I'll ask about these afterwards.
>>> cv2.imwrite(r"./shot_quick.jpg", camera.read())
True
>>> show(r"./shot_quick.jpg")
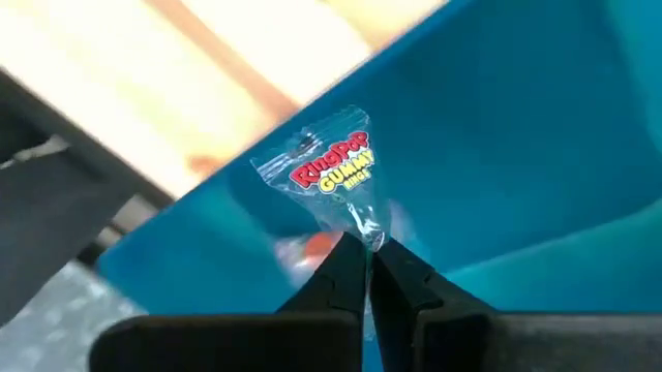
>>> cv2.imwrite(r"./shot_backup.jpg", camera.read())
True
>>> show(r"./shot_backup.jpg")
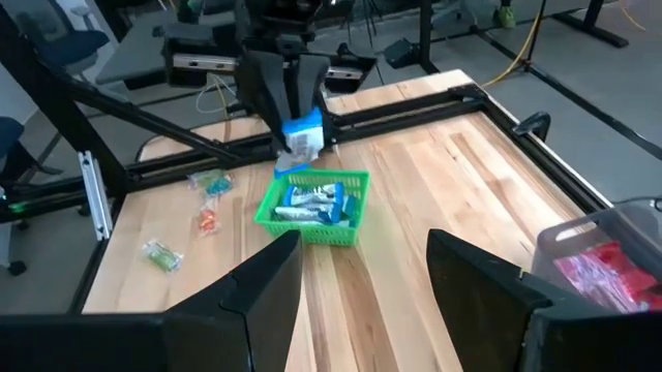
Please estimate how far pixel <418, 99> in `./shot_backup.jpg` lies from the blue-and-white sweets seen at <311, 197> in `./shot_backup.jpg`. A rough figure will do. 36 cm
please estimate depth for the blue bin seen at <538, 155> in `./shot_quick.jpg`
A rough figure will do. 13 cm
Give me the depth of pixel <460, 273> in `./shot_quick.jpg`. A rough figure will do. 17 cm
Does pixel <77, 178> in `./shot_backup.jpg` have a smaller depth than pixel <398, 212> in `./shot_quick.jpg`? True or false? false
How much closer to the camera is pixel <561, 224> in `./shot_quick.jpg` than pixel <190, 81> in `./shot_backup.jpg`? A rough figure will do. 14 cm
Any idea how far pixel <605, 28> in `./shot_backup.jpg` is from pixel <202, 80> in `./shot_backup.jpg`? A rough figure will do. 358 cm
